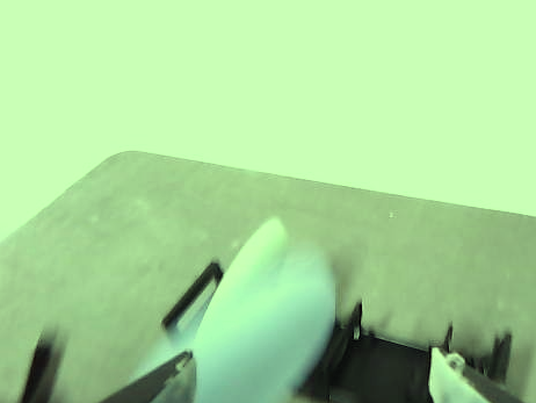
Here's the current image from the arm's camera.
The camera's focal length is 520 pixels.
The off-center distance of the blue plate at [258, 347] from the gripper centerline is 55 millimetres to the left.
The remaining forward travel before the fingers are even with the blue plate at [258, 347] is 276 millimetres.
